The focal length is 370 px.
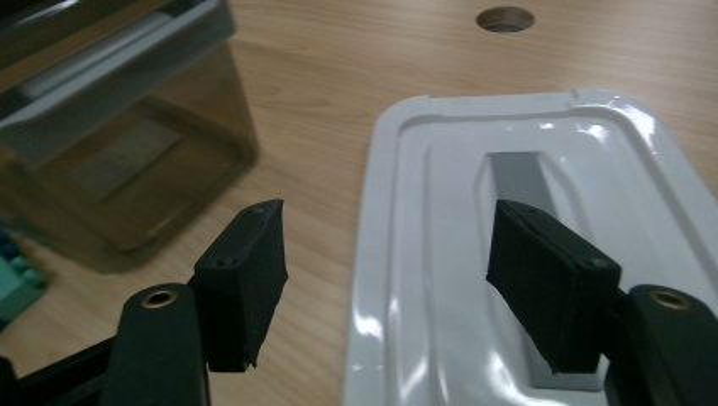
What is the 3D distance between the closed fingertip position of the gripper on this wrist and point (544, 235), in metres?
0.04

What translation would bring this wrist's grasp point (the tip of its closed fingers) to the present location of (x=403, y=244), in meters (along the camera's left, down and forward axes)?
(-0.015, 0.012, 0.074)

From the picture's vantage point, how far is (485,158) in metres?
0.21

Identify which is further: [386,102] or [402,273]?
[386,102]

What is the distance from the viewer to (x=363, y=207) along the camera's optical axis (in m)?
0.20

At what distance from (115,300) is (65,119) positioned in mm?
123

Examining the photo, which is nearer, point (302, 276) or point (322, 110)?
point (302, 276)

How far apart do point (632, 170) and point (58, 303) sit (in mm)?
324

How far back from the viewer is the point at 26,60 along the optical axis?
0.12m

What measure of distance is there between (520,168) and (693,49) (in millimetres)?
186

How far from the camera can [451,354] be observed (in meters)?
0.15

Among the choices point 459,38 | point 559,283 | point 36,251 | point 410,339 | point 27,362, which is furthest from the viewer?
point 459,38

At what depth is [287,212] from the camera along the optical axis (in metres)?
0.22

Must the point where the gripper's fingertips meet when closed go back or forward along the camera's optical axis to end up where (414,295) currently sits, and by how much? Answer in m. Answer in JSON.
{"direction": "forward", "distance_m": 0.057}

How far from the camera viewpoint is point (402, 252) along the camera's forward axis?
0.602 feet

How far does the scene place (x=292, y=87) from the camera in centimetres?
30.2

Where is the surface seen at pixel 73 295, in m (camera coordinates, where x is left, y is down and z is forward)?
(0.157, 0.051, 0.202)

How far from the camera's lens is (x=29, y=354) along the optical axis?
0.602 ft

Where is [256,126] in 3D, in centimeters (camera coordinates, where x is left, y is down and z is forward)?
(7.5, -5.8, 27.5)

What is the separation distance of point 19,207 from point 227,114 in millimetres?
103

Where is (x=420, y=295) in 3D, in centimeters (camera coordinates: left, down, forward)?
(-2.9, 4.2, 16.9)

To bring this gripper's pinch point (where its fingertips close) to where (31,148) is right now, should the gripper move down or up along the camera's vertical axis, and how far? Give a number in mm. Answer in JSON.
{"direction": "up", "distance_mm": 25}

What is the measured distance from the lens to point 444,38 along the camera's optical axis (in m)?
0.32

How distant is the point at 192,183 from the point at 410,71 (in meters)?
0.18

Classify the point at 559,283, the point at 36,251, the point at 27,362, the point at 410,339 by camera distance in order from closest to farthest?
1. the point at 559,283
2. the point at 410,339
3. the point at 27,362
4. the point at 36,251

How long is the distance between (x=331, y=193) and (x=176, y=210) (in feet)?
0.30

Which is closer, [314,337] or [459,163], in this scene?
[314,337]
